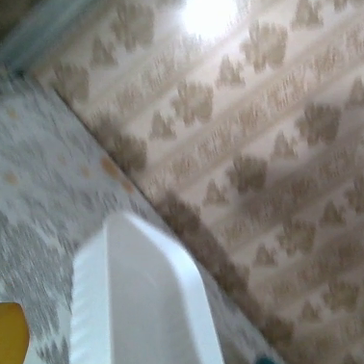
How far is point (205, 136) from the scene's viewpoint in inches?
23.30

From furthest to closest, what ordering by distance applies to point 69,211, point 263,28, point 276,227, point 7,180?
point 276,227, point 263,28, point 69,211, point 7,180

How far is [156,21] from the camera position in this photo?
21.52 inches

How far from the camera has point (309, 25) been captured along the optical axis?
0.51 metres

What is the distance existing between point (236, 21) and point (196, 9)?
59mm

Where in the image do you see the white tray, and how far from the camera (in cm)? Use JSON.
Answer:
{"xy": [139, 324], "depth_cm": 42.3}

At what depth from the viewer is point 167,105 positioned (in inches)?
23.06

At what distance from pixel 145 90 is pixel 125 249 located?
257 mm

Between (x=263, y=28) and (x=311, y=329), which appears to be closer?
(x=263, y=28)

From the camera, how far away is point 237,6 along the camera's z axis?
521mm

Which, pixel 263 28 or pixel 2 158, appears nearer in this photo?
pixel 2 158

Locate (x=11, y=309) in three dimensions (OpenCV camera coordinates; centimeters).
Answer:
(-4.1, 3.1, 9.2)

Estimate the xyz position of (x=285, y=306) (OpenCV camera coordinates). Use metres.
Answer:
(0.188, 0.226, 0.669)

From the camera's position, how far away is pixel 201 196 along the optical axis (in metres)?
0.63

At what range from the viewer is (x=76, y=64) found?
586 mm

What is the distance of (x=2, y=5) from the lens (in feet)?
1.52

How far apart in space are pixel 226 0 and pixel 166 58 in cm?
11.9

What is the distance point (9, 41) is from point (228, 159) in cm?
36.4
